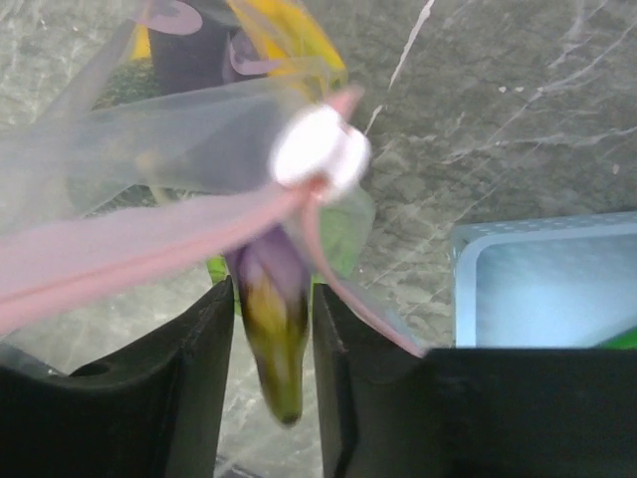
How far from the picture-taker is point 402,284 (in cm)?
32.8

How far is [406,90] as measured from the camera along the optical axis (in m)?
0.301

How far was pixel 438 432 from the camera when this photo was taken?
41 millimetres

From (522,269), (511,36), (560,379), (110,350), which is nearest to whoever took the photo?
(560,379)

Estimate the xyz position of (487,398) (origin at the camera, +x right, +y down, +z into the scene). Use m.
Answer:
(0.013, 0.012, 0.033)

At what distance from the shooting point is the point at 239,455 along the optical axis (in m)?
0.368

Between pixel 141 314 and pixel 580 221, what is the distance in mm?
324

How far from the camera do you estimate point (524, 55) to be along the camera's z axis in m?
0.291

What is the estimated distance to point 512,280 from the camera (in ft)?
1.041

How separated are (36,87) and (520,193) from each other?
0.369m

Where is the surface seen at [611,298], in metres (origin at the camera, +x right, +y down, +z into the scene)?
(0.205, 0.042, 0.315)

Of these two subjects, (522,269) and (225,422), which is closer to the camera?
(522,269)

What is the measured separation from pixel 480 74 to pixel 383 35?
0.230 feet

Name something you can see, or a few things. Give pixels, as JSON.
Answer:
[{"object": "zipper", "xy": [62, 269]}]

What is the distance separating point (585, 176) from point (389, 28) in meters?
0.167

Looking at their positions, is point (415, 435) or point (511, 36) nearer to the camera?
point (415, 435)

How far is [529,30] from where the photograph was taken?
0.288m

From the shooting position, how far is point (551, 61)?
291 mm
